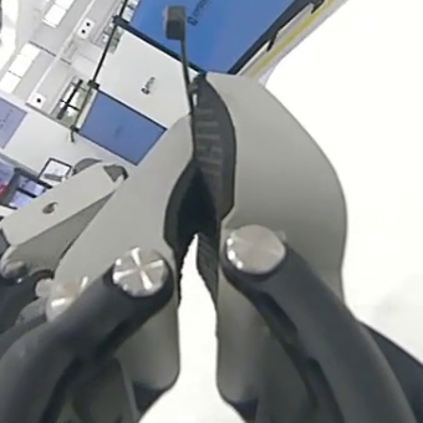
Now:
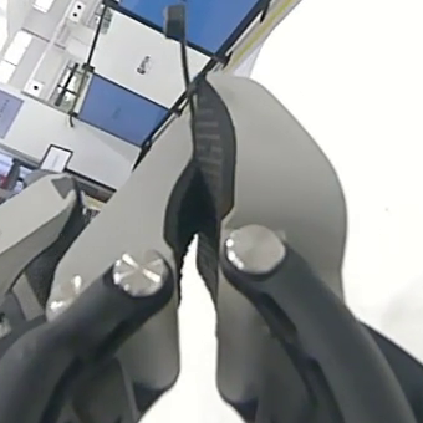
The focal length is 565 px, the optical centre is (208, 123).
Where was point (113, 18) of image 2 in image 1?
[122, 37]
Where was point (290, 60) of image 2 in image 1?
[296, 87]
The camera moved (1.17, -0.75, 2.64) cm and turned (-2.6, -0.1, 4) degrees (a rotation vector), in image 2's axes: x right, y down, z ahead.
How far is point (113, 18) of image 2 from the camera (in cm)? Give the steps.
Same point in image 1: (122, 37)
Lens distortion: small
Corrected for the turn = (122, 37) rotated by (2.6, 0.1, -4) degrees = (116, 17)
Disparity in x = 116 − 113 = 3 px, too small to triangulate
Depth by eye ≈ 416.2 cm
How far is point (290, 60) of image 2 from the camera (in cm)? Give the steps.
Same point in image 1: (296, 87)
Lens distortion: small
Corrected for the turn = (296, 87) rotated by (2.6, 0.1, -4) degrees = (294, 55)
Disparity in y = 55 − 60 = -5 px, too small to triangulate
Depth by eye ≈ 57.8 cm
